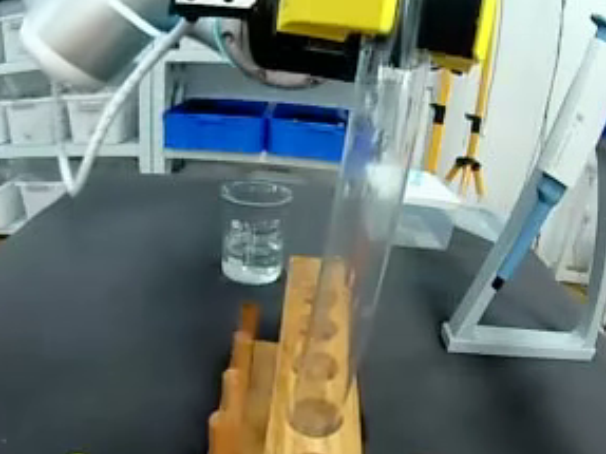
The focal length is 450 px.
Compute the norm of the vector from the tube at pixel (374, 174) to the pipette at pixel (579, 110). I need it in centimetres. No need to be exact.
21

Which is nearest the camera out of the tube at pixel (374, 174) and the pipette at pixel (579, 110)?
tube

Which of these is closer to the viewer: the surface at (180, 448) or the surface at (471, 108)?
surface at (180, 448)

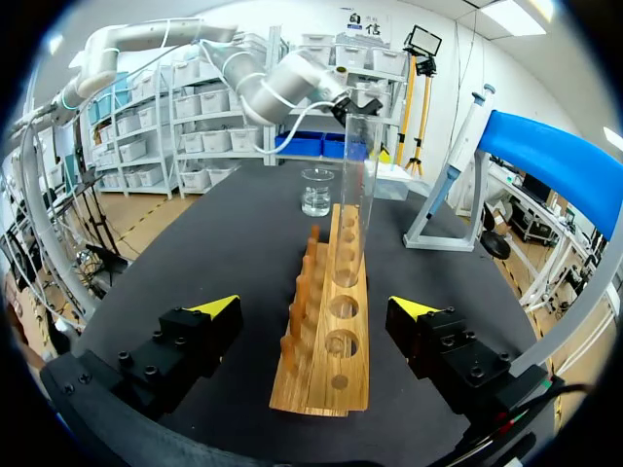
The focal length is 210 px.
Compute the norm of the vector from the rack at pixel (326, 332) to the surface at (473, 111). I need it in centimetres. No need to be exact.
31

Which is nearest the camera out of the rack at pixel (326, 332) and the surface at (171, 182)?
rack at pixel (326, 332)

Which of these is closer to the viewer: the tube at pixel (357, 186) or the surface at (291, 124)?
tube at pixel (357, 186)

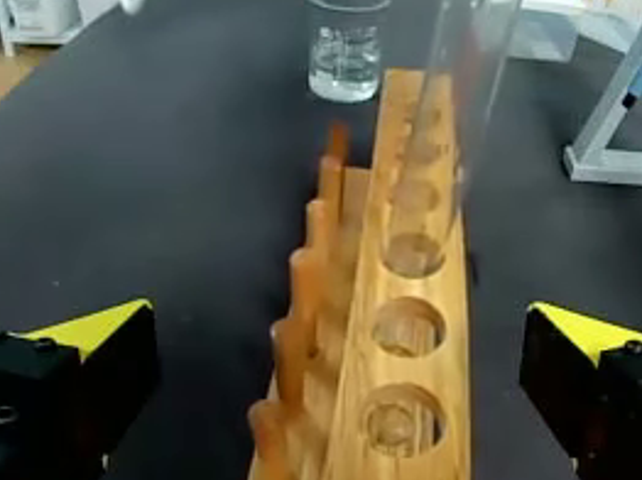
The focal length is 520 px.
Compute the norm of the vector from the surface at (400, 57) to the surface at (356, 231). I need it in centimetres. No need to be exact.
26

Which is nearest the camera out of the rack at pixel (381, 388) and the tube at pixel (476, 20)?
tube

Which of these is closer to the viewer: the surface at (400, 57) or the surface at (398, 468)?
surface at (398, 468)

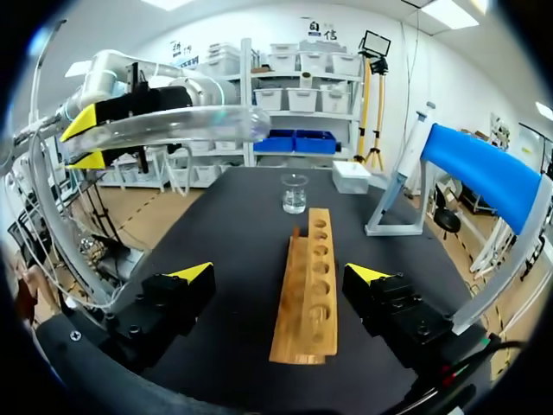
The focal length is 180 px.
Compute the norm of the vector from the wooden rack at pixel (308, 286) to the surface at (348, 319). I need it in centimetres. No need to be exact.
11

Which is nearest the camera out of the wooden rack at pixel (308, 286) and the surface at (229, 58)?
wooden rack at pixel (308, 286)

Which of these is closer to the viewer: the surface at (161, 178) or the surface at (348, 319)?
surface at (348, 319)

